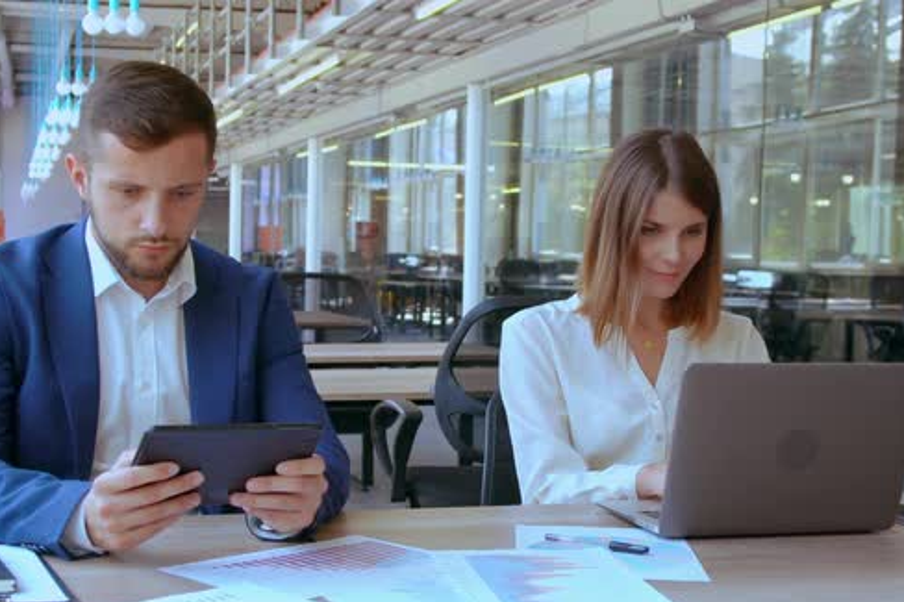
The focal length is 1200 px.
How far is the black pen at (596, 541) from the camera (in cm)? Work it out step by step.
Edge pixels: (545, 534), (650, 551)
Physical size parallel to the image plane: about 15.9 cm
Size in the image = sqrt((650 - 545)^2 + (551 - 534)^2) = 106 px
Distance from the camera = focal length * physical size / size in the image = 1200 * 15.9 / 106 = 180.0 cm
